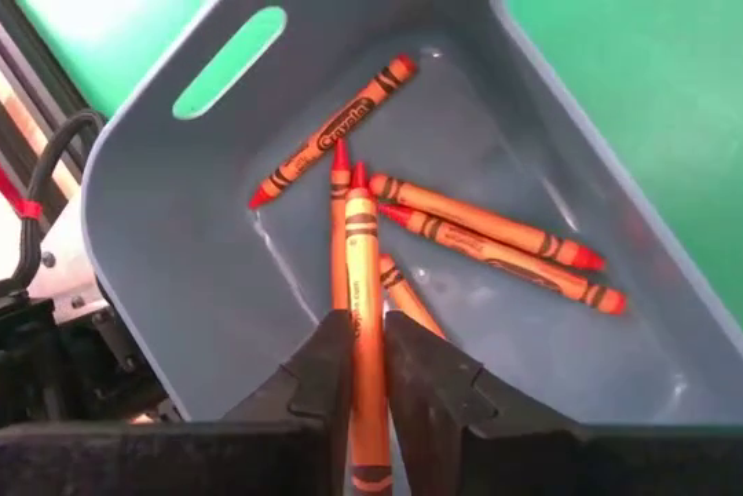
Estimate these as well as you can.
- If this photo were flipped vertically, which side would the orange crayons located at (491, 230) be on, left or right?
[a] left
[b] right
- [b]
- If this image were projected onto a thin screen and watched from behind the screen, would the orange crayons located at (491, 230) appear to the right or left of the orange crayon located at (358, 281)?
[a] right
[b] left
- [b]
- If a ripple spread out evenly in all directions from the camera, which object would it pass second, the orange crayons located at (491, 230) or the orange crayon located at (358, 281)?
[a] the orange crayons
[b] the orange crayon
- [a]
